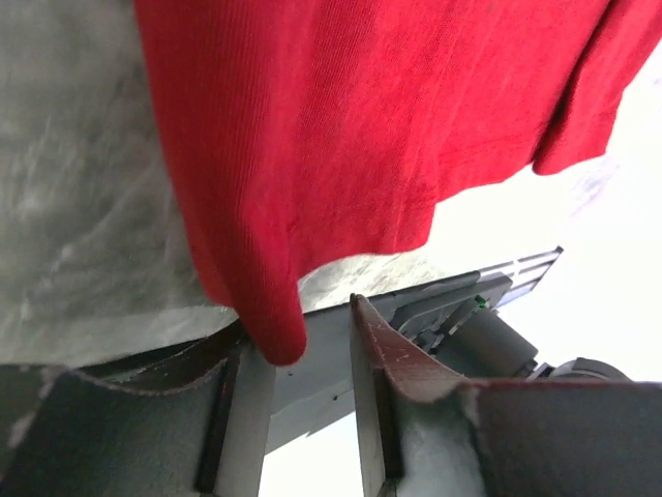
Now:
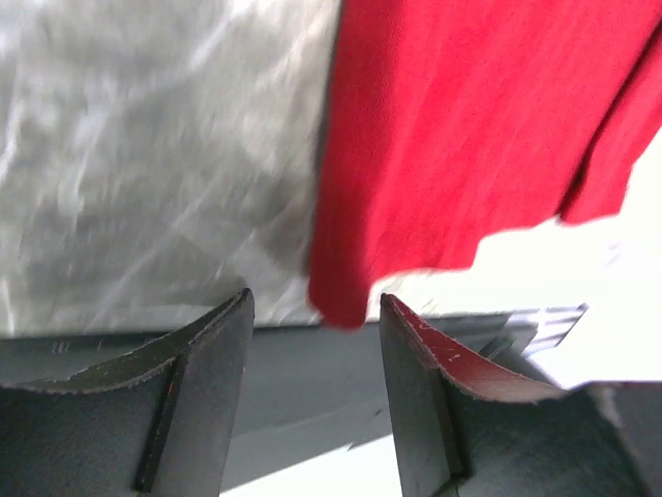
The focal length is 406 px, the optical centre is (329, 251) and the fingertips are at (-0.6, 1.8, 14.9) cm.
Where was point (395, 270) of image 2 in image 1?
[322, 259]
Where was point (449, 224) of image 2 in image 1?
[391, 190]
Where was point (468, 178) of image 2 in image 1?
[411, 130]
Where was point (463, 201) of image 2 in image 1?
[408, 158]
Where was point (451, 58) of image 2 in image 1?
out of view
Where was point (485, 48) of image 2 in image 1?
out of view
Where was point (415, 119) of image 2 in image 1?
[308, 43]
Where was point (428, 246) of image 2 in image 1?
[365, 223]
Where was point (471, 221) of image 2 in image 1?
[421, 181]
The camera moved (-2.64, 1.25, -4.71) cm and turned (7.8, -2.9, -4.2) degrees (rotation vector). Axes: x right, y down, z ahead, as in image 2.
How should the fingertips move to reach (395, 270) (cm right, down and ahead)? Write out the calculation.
Match in image 1: (322, 259)
Lens distortion: small
With the camera's turn undone = (322, 259) rotated by (-7.8, 2.9, 4.2) degrees = (340, 315)
Disparity in x = 340 − 395 = -55 px
Pixels from centre = 340 − 329 = 11 px
Depth = (focal length × move right − pixels from centre × move ahead) / disparity = (406 × (-2.64) − 11 × (-4.71)) / (-55) = (-1071.84 − (-51.81)) / (-55) = -1020.03 / (-55) = 18.5 cm
Right of the camera = (x − centre x) × depth / focal length = (395 − 329) × 18.5 / 406 = 3.0 cm
Down from the camera = (y − centre y) × depth / focal length = (270 − 251) × 18.5 / 406 = 0.9 cm
From the fingertips = (right, down, depth) − fingertips = (3.0, 0.9, 18.5) − (-0.6, 1.8, 14.9) = (3.6, -0.9, 3.6) cm
Between the fingers? no
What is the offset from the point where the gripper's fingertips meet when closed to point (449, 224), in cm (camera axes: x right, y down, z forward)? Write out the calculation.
Match in image 1: (391, 190)
Lens distortion: small
With the camera's turn undone = (391, 190) rotated by (-7.8, 2.9, 4.2) degrees = (414, 251)
Disparity in x = 414 − 449 = -35 px
Pixels from centre = 414 − 329 = 85 px
Depth = (focal length × move right − pixels from centre × move ahead) / disparity = (406 × (-2.64) − 85 × (-4.71)) / (-35) = (-1071.84 − (-400.35)) / (-35) = -671.49 / (-35) = 19.2 cm
Right of the camera = (x − centre x) × depth / focal length = (449 − 329) × 19.2 / 406 = 5.7 cm
Down from the camera = (y − centre y) × depth / focal length = (224 − 251) × 19.2 / 406 = -1.3 cm
From the fingertips = (right, down, depth) − fingertips = (5.7, -1.3, 19.2) − (-0.6, 1.8, 14.9) = (6.3, -3.1, 4.3) cm
Between the fingers? no
